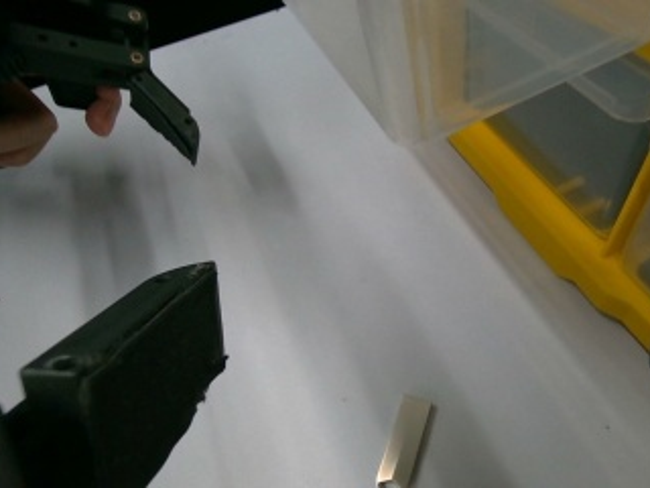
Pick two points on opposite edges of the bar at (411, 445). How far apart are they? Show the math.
Real span ≈ 1.4 cm
Opposite edges: (390, 439), (424, 450)
Apparent span = √((424 − 390)² + (450 − 439)²) = 36 px
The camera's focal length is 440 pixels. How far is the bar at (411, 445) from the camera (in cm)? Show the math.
Distance = focal length × real span / apparent span = 440 × 1.4 / 36 = 17.1 cm
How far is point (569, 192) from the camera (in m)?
0.201
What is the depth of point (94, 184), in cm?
29.0
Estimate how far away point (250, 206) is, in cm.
26.3
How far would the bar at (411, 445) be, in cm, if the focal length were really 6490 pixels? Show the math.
Distance = focal length × real span / apparent span = 6490 × 1.4 / 36 = 252.4 cm
